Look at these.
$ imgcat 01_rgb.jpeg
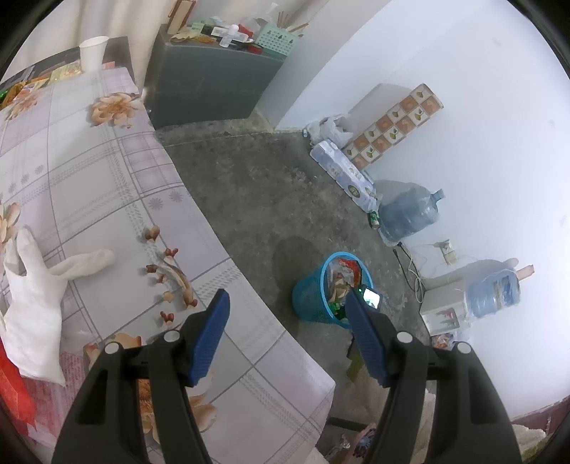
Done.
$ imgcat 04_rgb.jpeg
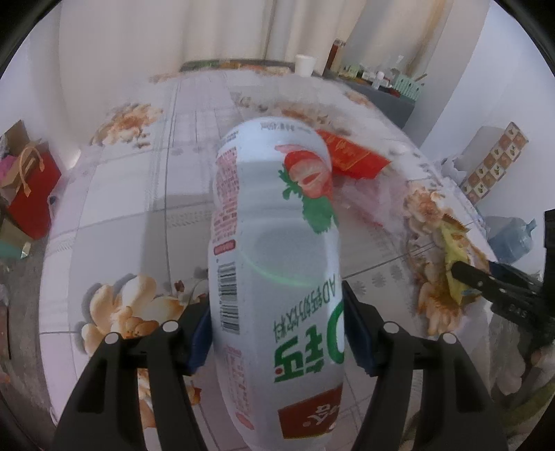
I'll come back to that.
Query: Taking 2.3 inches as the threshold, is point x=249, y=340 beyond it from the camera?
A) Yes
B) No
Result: A) Yes
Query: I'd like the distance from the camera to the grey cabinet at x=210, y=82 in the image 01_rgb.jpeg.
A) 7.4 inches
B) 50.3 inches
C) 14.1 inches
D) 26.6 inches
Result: D) 26.6 inches
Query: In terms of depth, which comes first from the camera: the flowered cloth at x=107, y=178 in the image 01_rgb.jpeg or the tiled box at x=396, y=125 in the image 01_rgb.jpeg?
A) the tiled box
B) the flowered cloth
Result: B) the flowered cloth
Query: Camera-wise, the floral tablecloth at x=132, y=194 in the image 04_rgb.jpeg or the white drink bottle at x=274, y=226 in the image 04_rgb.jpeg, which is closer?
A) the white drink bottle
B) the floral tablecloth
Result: A) the white drink bottle
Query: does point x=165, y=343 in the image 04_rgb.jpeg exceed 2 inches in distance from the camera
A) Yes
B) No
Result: A) Yes
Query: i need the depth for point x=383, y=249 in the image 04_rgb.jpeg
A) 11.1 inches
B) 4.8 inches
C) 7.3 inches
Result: C) 7.3 inches
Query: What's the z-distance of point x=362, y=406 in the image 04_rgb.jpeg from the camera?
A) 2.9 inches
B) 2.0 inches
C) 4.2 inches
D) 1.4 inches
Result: C) 4.2 inches
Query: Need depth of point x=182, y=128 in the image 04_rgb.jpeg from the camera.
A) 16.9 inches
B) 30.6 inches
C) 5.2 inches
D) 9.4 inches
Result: D) 9.4 inches
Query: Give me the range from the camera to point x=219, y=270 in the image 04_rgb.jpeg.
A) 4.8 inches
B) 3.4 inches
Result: B) 3.4 inches
